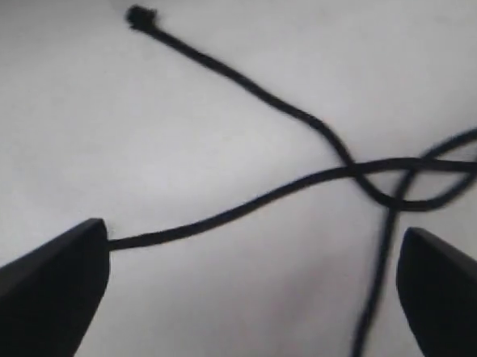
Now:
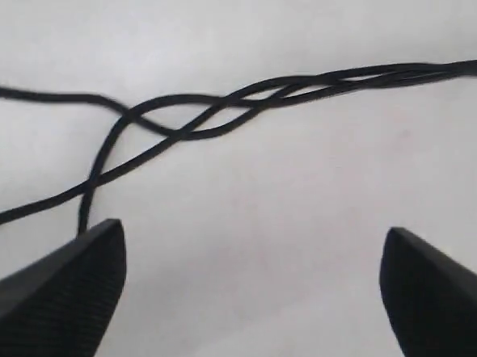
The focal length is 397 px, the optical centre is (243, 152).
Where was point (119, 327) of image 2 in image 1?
out of view
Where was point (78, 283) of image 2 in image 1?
on the gripper
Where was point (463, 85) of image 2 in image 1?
out of view
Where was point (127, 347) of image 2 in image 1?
out of view
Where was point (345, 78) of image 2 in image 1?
out of view
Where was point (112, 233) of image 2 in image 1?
on the gripper
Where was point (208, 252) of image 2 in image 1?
hidden
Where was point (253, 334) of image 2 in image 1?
out of view
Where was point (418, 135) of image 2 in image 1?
out of view
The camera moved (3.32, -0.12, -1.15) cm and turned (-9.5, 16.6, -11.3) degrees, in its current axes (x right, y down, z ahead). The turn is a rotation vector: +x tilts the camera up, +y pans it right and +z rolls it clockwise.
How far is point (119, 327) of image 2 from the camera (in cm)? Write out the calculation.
Match in image 1: out of view, so can't triangulate
Depth ≈ 26.7 cm
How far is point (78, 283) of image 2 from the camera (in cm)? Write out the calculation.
Match in image 1: it moves with the camera, so can't triangulate
Depth ≈ 9.1 cm
